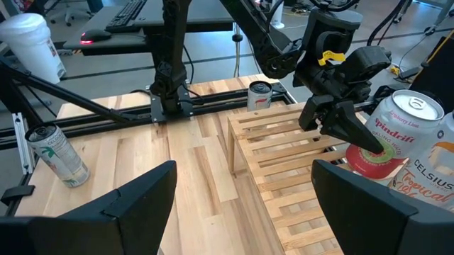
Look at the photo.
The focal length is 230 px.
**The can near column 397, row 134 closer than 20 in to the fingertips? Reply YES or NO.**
YES

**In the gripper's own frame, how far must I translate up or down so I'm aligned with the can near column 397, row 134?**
down: 1.7 in

